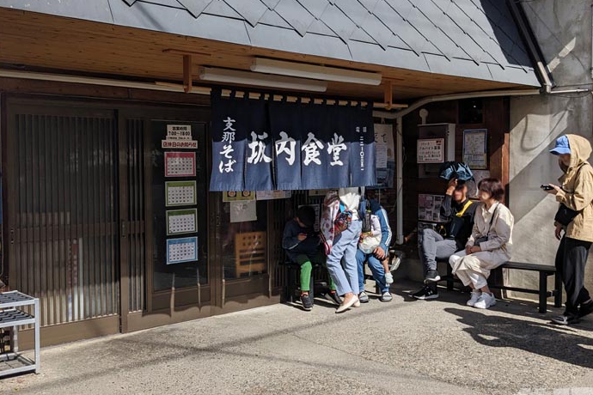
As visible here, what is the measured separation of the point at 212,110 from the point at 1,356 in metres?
3.28

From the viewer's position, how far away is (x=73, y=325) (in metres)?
6.80

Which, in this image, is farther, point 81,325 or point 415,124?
point 415,124

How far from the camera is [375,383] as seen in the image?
17.8ft

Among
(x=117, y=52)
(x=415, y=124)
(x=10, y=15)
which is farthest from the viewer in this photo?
(x=415, y=124)

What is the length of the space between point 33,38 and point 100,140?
193 centimetres

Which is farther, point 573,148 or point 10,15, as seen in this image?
point 573,148

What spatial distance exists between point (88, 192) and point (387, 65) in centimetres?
355

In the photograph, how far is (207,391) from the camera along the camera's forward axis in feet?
17.5

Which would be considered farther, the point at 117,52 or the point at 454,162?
the point at 454,162

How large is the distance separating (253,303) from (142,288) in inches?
65.0

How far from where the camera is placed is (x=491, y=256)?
8.18 meters

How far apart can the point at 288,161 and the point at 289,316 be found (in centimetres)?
204

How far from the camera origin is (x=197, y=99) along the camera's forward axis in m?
7.61

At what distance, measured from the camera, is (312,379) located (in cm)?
557

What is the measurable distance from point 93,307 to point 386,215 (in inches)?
169

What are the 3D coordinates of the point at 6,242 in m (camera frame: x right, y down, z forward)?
(-2.90, 0.45, 6.28)

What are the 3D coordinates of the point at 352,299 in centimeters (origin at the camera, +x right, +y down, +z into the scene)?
(76, 137, 818)

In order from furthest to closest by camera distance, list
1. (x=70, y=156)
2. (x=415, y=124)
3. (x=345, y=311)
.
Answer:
(x=415, y=124) → (x=345, y=311) → (x=70, y=156)

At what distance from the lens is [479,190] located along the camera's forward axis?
8.26 metres

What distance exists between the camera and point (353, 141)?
26.9ft

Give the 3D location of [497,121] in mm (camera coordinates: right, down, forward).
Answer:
(2921, -1108, 8676)

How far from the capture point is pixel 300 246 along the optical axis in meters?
8.29
